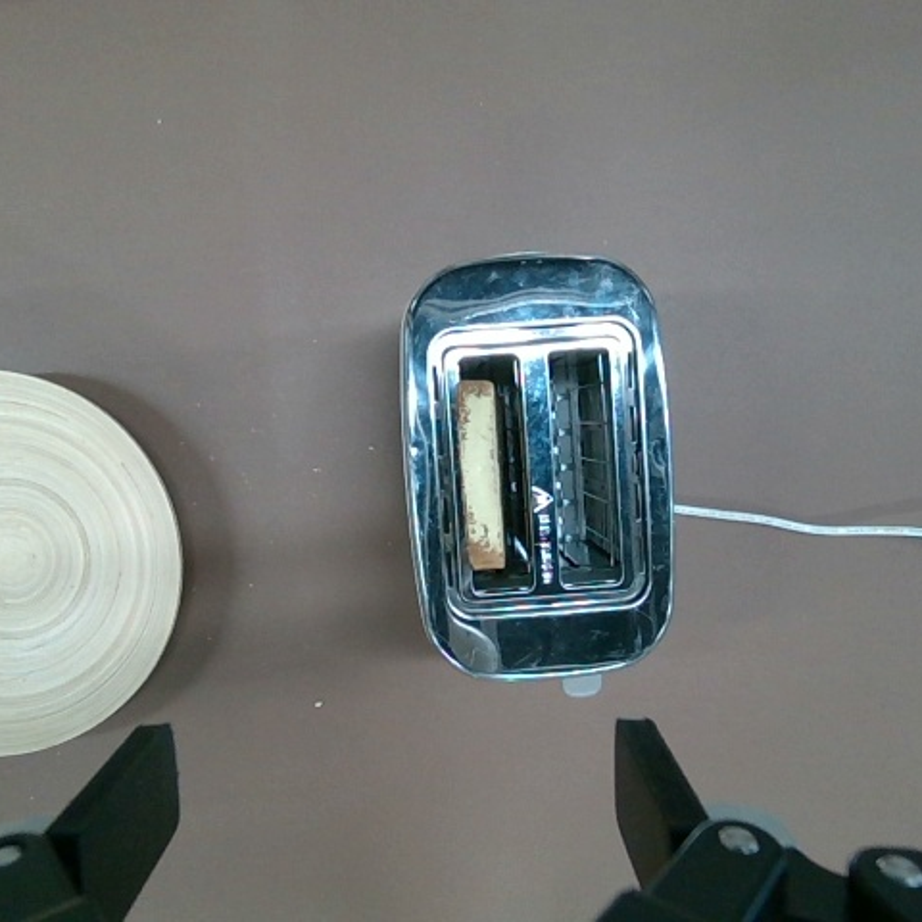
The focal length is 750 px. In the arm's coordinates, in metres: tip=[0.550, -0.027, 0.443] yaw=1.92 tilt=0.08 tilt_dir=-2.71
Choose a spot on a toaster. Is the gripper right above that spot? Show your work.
Toaster: pixel (538, 446)
Going straight down, the gripper lands at: (426, 548)
Gap right in the picture ≈ 0.065 m
Gap up in the picture ≈ 0.058 m
Picture right, in the arm's axes = (cos(yaw), sin(yaw)) = (cos(1.92), sin(1.92)) = (-0.342, 0.940)
Picture up, in the arm's axes = (-sin(yaw), cos(yaw)) = (-0.940, -0.342)
Move = gap right · picture right + gap up · picture up = 0.065 · (-0.342, 0.940) + 0.058 · (-0.940, -0.342) = (-0.077, 0.041) m
New position = tip + move = (0.550, -0.027) + (-0.077, 0.041) = (0.473, 0.014) m
Length of the move = √((-0.077)² + 0.041²) = 0.087 m
Lined up (within 0.02 m)? 0.087 ≥ 0.02, so no
